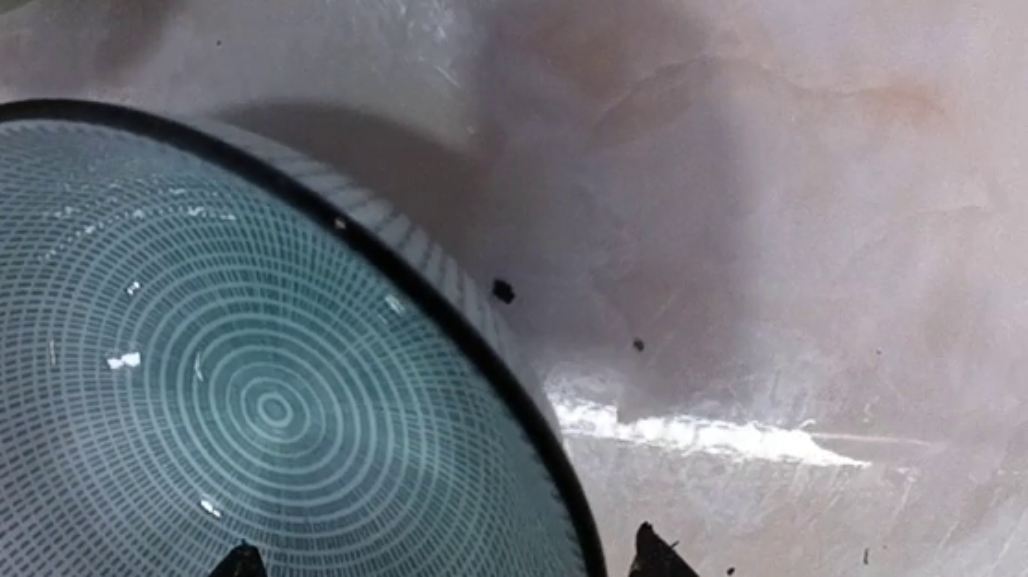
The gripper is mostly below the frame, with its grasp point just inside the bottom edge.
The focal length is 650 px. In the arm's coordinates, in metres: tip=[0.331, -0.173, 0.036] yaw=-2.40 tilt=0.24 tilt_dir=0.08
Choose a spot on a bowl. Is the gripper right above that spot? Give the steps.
Bowl: pixel (155, 347)
Where the gripper would land: (462, 516)
Error right in the picture ~ -0.061 m
Error up in the picture ~ 0.024 m
Picture right, in the arm's axes = (cos(yaw), sin(yaw)) = (cos(-2.40), sin(-2.40)) = (-0.737, -0.675)
Picture up, in the arm's axes = (-sin(yaw), cos(yaw)) = (0.675, -0.737)
Move = error right * picture right + error up * picture up = -0.061 * (-0.737, -0.675) + 0.024 * (0.675, -0.737) = (0.061, 0.023) m
Goal = tip + move = (0.331, -0.173) + (0.061, 0.023) = (0.392, -0.150) m
Distance to move = sqrt(0.061**2 + 0.023**2) = 0.065 m
Lined up (within 0.02 m)? 0.065 >= 0.02, so no
